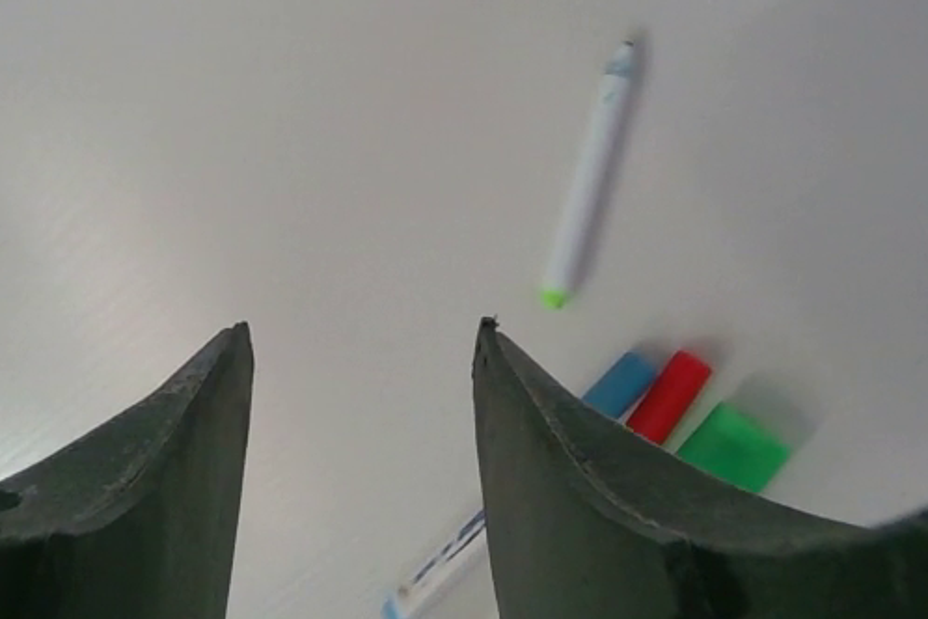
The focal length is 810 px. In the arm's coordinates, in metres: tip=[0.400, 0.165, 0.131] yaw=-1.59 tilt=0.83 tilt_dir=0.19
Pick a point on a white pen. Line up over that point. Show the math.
White pen: pixel (614, 96)
Where the gripper would land: (443, 278)
Gap right in the image ≈ 0.052 m
Gap up in the image ≈ 0.056 m
Image right, in the arm's axes = (cos(yaw), sin(yaw)) = (cos(-1.59), sin(-1.59)) = (-0.019, -1.000)
Image up, in the arm's axes = (-sin(yaw), cos(yaw)) = (1.000, -0.019)
Move = gap right * image right + gap up * image up = 0.052 * (-0.019, -1.000) + 0.056 * (1.000, -0.019) = (0.055, -0.053) m
New position = tip + move = (0.400, 0.165) + (0.055, -0.053) = (0.455, 0.112) m
Length of the move = sqrt(0.055^2 + (-0.053)^2) = 0.076 m
Already lined up (within 0.02 m)? 0.076 >= 0.02, so no
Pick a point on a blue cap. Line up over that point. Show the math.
Blue cap: pixel (619, 388)
Where the gripper would land: (443, 278)
Gap right in the image ≈ 0.056 m
Gap up in the image ≈ -0.033 m
Image right, in the arm's axes = (cos(yaw), sin(yaw)) = (cos(-1.59), sin(-1.59)) = (-0.019, -1.000)
Image up, in the arm's axes = (-sin(yaw), cos(yaw)) = (1.000, -0.019)
Move = gap right * image right + gap up * image up = 0.056 * (-0.019, -1.000) + (-0.033) * (1.000, -0.019) = (-0.034, -0.055) m
New position = tip + move = (0.400, 0.165) + (-0.034, -0.055) = (0.366, 0.110) m
Length of the move = sqrt((-0.034)^2 + (-0.055)^2) = 0.065 m
Already lined up (within 0.02 m)? 0.065 >= 0.02, so no
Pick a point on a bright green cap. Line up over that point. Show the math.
Bright green cap: pixel (729, 448)
Where the gripper would land: (443, 278)
Gap right in the image ≈ 0.087 m
Gap up in the image ≈ -0.047 m
Image right, in the arm's axes = (cos(yaw), sin(yaw)) = (cos(-1.59), sin(-1.59)) = (-0.019, -1.000)
Image up, in the arm's axes = (-sin(yaw), cos(yaw)) = (1.000, -0.019)
Move = gap right * image right + gap up * image up = 0.087 * (-0.019, -1.000) + (-0.047) * (1.000, -0.019) = (-0.049, -0.086) m
New position = tip + move = (0.400, 0.165) + (-0.049, -0.086) = (0.351, 0.079) m
Length of the move = sqrt((-0.049)^2 + (-0.086)^2) = 0.099 m
Already lined up (within 0.02 m)? 0.099 >= 0.02, so no
